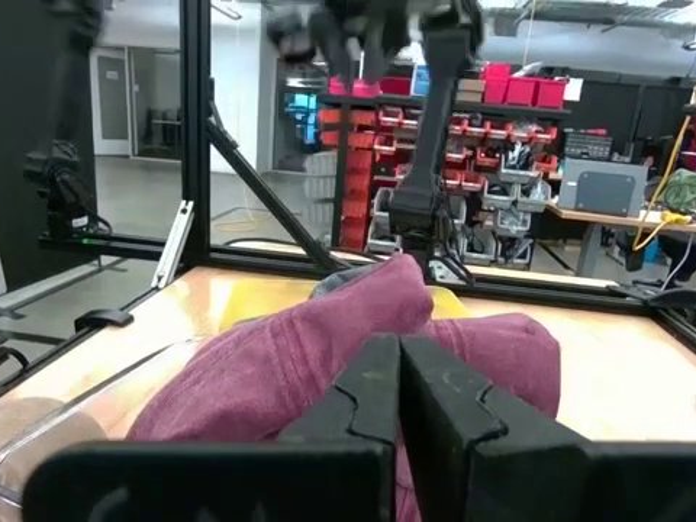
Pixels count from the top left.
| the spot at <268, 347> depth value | 0.19 metres. |
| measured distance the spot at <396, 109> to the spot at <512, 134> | 0.68 metres. |
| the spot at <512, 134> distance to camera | 2.02 metres. |
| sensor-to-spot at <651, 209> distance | 2.11 metres. |
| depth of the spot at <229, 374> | 0.19 metres. |
